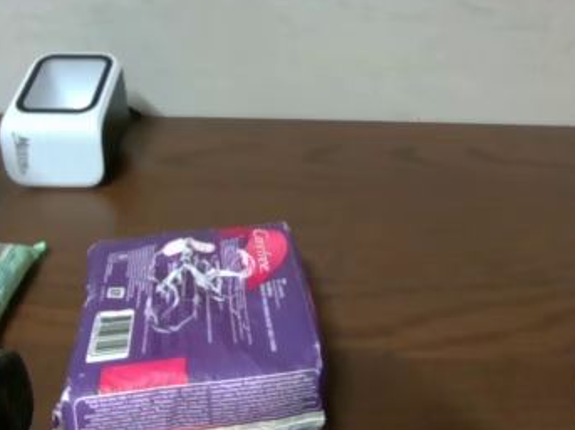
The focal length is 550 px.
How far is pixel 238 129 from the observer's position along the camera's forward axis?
582 millimetres

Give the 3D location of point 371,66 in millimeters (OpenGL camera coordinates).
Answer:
(88, 156, -562)

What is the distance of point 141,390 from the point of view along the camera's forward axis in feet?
0.73

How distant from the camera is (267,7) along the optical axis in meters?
0.53

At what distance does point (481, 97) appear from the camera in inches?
22.61

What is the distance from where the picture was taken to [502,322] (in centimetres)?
33.6

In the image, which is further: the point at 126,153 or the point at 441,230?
the point at 126,153

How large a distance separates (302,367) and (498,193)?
1.003 feet

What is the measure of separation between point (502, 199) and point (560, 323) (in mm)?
149

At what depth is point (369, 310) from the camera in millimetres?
347

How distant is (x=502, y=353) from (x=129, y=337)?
20.9cm

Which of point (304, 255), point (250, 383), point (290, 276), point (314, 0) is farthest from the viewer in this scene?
point (314, 0)

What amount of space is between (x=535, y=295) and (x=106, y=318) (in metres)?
0.27

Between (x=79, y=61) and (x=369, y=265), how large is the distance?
325 mm

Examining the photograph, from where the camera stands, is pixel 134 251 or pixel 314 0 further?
pixel 314 0

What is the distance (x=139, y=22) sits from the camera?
548mm

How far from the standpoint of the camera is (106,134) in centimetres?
46.8

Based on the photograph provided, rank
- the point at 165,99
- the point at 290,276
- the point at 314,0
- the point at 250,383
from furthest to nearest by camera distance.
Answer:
the point at 165,99, the point at 314,0, the point at 290,276, the point at 250,383

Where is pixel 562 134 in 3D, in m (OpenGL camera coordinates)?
(0.290, 0.085, -0.564)

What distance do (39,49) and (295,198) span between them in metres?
0.33

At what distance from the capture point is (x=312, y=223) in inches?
16.89

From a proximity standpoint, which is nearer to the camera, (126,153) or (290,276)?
(290,276)

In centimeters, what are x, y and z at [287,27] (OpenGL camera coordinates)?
(0.0, 19.0, -54.4)
